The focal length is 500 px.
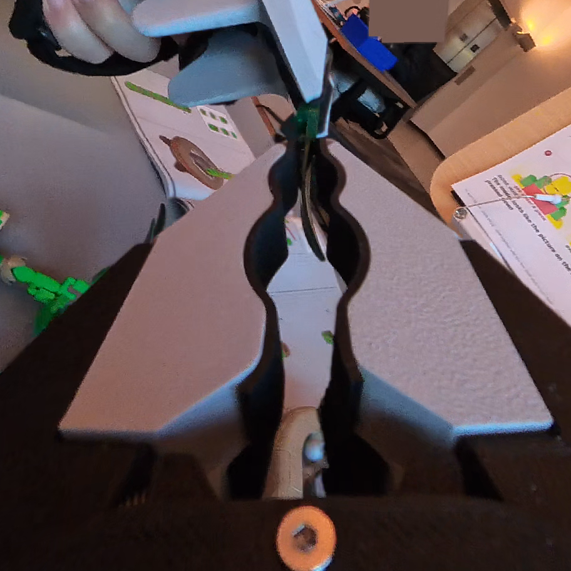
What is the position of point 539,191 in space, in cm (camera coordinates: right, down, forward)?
(25.1, -9.5, 47.0)

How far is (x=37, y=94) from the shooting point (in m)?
0.363

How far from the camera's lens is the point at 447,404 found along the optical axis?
0.070 metres

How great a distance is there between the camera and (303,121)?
0.148 m

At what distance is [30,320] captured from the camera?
26.1 centimetres

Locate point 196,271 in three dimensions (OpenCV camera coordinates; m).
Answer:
(-0.015, -0.004, 0.091)

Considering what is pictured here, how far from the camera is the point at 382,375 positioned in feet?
0.241

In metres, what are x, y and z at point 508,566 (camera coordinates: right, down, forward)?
(0.022, 0.026, 0.053)

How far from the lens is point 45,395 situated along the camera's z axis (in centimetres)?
7.5

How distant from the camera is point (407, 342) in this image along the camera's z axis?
0.078 m

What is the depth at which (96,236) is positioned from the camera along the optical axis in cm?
32.4

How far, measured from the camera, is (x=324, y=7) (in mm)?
2417
